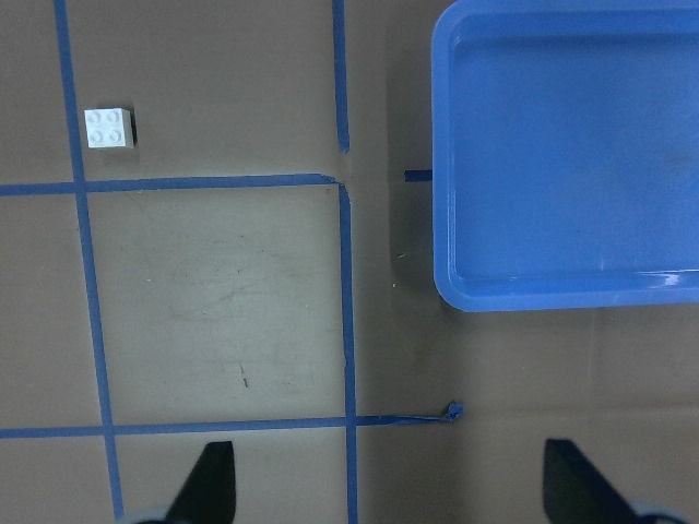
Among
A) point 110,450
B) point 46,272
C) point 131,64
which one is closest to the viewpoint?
point 131,64

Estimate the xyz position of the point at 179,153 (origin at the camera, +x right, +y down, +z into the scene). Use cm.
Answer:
(-15.7, -10.1, 46.0)

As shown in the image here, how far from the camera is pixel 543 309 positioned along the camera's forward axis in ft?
1.51

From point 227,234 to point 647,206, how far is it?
0.39m

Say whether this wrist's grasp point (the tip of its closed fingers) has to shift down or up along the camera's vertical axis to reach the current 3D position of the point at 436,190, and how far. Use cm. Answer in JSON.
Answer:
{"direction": "up", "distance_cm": 12.1}

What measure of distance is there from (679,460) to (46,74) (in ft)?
2.35

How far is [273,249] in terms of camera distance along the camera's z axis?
0.48 m

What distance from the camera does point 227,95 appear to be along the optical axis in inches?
17.80

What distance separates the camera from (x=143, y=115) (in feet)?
1.49

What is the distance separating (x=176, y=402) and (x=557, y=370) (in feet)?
1.24

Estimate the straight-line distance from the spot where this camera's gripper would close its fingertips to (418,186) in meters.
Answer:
0.34

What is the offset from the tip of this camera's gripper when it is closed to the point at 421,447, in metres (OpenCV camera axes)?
(0.057, 0.128, 0.353)

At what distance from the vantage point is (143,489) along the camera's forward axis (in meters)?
0.51

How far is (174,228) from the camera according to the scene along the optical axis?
1.544ft

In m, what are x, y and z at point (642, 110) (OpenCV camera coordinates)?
(0.264, -0.140, 0.460)

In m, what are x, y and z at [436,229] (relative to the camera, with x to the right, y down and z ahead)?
(0.074, -0.030, 0.444)

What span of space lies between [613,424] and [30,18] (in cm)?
66.7

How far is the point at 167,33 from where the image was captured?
0.44m

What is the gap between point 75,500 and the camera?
515 mm

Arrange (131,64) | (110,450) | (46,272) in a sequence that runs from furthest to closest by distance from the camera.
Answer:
(110,450) > (46,272) > (131,64)

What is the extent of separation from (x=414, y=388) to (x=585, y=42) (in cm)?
35.6

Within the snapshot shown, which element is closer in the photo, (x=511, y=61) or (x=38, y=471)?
(x=511, y=61)

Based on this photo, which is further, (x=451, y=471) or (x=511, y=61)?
(x=451, y=471)

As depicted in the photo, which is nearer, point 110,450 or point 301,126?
point 301,126

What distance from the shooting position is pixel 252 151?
1.512 feet

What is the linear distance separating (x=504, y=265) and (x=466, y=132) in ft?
0.43

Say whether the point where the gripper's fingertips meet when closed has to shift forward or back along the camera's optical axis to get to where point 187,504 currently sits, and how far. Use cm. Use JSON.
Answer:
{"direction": "back", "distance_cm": 4.9}
